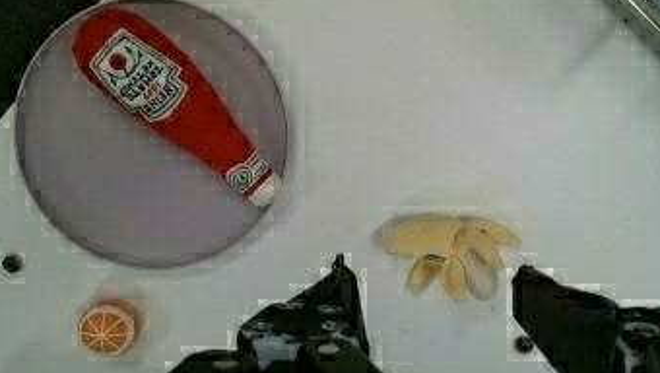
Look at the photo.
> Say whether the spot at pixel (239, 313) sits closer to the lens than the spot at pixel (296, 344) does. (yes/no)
no
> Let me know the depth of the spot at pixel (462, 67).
58.5 centimetres
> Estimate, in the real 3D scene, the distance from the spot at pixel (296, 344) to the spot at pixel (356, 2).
50.7 centimetres
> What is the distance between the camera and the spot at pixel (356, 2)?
57.7 centimetres
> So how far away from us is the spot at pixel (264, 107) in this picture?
56.1 centimetres
